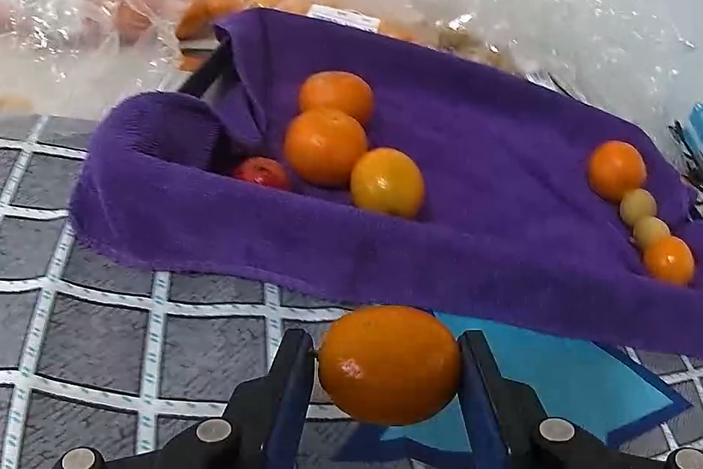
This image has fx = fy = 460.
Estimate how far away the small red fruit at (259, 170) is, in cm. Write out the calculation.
Actual span ≈ 2.2 cm
Edges: (238, 165), (288, 177)
Span in the image = √((288 − 238)² + (177 − 165)²) = 51 px
Depth = focal length × actual span / span in the image = 460 × 2.2 / 51 = 19.8 cm
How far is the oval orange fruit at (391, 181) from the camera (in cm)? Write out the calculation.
Actual span ≈ 3.2 cm
Edges: (351, 173), (424, 188)
Span in the image = √((424 − 351)² + (188 − 173)²) = 75 px
Depth = focal length × actual span / span in the image = 460 × 3.2 / 75 = 19.6 cm
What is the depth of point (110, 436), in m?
0.109
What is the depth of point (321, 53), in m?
0.304
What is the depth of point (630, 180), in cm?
27.7
